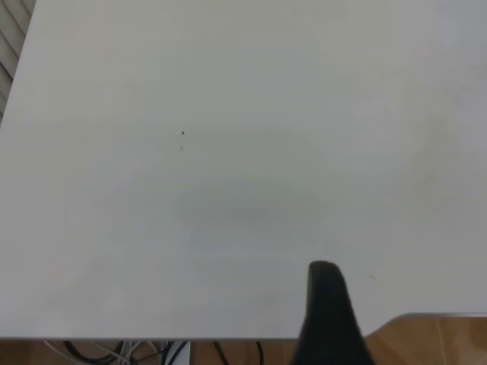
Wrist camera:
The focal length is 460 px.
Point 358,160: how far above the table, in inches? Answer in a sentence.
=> Its height is 0.0in.
